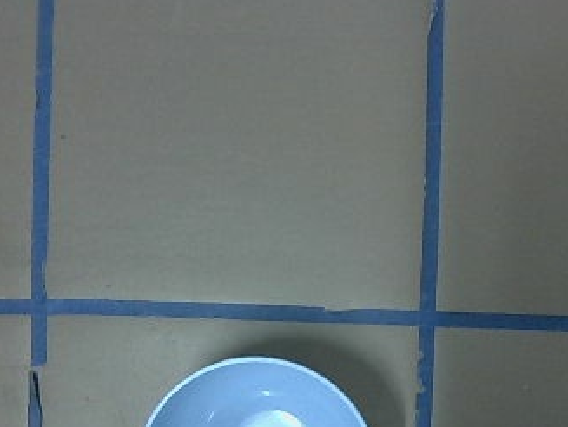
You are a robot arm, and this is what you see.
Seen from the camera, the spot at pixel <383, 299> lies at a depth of 0.496 metres.
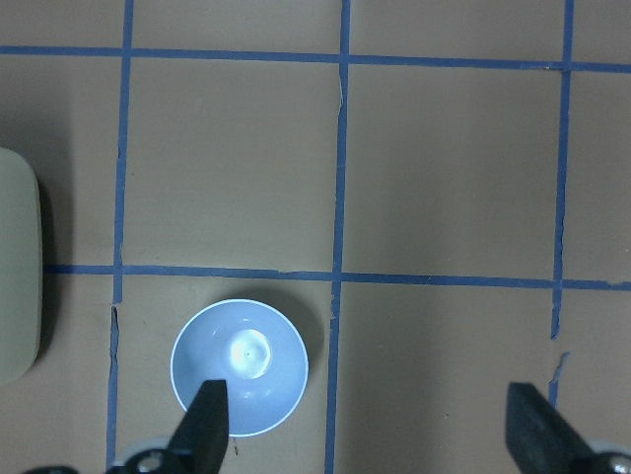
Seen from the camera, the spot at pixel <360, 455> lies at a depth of 0.504 metres.
